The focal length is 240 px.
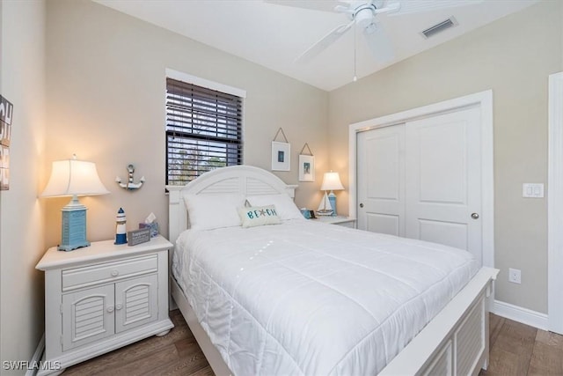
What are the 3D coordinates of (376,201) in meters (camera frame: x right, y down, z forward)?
(1.30, 0.18, 3.31)

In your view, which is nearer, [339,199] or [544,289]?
[544,289]

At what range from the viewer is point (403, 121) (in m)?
2.96

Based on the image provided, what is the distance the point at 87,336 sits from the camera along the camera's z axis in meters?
1.58

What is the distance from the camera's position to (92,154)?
79.7 inches

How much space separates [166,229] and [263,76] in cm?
219

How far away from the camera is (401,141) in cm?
303

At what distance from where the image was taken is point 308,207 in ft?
11.8

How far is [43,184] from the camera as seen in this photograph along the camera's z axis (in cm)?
180

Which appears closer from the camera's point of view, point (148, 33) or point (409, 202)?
point (148, 33)

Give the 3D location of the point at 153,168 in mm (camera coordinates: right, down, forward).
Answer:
(-1225, -185, 2303)

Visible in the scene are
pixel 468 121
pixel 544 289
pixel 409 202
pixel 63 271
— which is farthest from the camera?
pixel 409 202

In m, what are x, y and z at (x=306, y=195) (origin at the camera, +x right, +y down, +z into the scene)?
(0.37, 0.12, 3.58)

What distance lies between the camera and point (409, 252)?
146 centimetres

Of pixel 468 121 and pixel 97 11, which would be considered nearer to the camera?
pixel 97 11

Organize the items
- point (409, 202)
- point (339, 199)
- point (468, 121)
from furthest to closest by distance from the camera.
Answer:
point (339, 199) → point (409, 202) → point (468, 121)

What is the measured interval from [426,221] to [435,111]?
1240 millimetres

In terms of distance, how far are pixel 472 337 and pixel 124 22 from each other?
3500 millimetres

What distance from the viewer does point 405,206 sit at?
9.81 feet

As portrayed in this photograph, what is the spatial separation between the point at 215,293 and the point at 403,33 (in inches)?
114

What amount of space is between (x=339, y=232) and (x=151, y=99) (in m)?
2.15

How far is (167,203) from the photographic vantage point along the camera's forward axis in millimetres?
2369

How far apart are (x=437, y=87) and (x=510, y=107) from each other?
2.29ft
